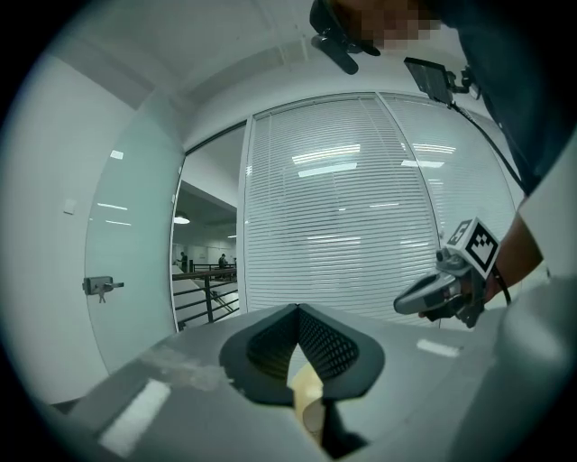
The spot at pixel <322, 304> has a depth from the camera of 62.6 cm.
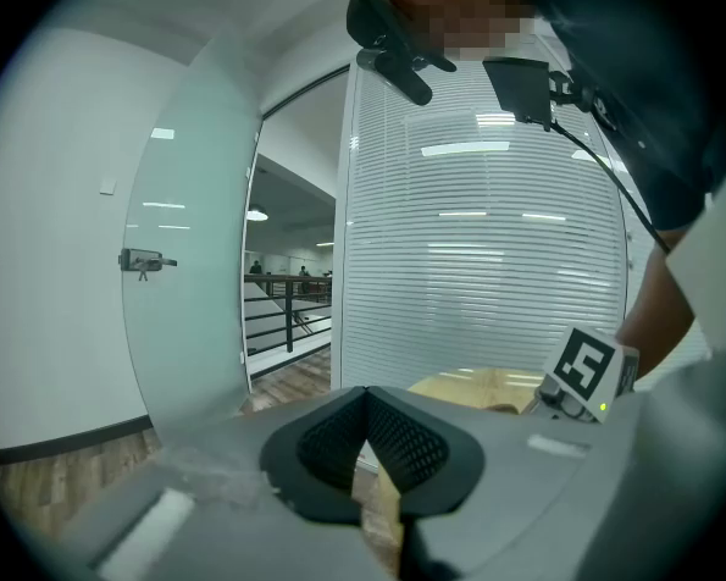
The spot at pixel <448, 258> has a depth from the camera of 58.3 cm.
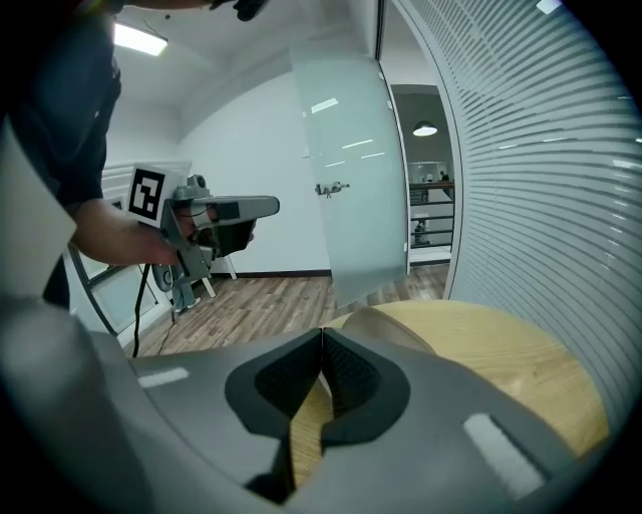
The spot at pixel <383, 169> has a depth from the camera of 113.5 cm.
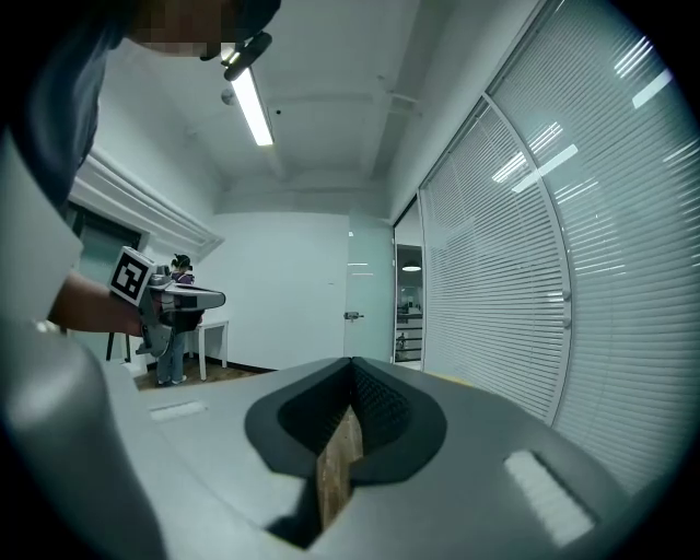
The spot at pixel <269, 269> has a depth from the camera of 229.9 cm.
